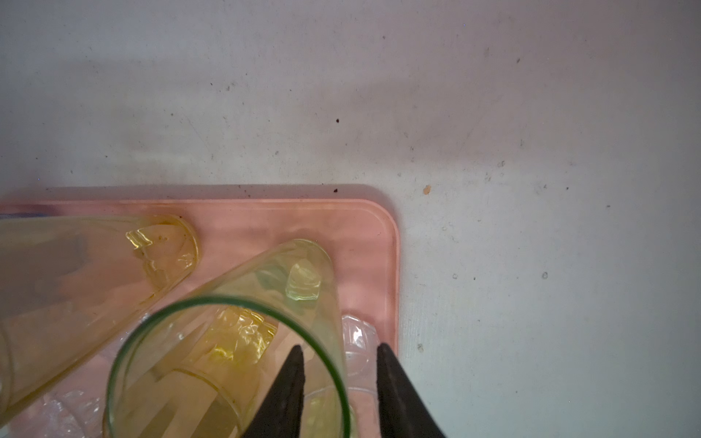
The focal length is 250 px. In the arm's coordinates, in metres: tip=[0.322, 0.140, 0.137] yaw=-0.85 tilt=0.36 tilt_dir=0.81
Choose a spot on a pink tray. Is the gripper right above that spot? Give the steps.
Pink tray: at (239, 227)
Spot straight below the gripper: (340, 358)
Offset right in the picture ~ -0.093 m
Offset up in the picture ~ 0.030 m
Picture right, in the arm's axes = (cos(yaw), sin(yaw)) = (cos(-0.85), sin(-0.85)) = (0.660, -0.751)
Picture up, in the arm's axes = (-sin(yaw), cos(yaw)) = (0.751, 0.660)
Move = offset right * picture right + offset up * picture up = -0.093 * (0.660, -0.751) + 0.030 * (0.751, 0.660) = (-0.039, 0.090) m
Target = tip + move = (0.322, 0.140) + (-0.039, 0.090) = (0.283, 0.230) m
Length of the move = sqrt((-0.039)**2 + 0.090**2) = 0.098 m
Lined up (within 0.02 m)? 0.098 >= 0.02, so no
